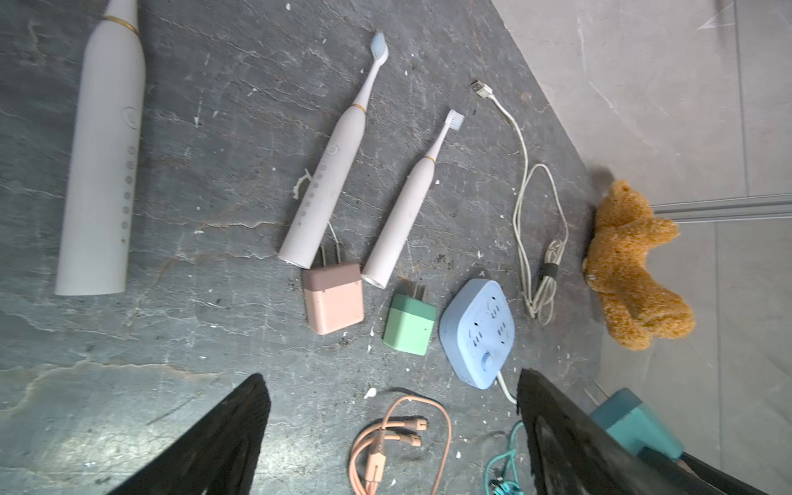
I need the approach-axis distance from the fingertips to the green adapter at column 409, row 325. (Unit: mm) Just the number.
129
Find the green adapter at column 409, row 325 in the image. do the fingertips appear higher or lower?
Lower
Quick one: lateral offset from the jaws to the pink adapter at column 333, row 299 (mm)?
left: 46
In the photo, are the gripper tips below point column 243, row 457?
Nope
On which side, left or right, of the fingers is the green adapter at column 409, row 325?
right
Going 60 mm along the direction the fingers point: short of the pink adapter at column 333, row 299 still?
Yep
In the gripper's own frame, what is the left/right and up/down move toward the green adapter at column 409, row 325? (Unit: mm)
right: 13; down: 94
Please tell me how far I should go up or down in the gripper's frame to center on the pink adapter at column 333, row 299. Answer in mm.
down: 46
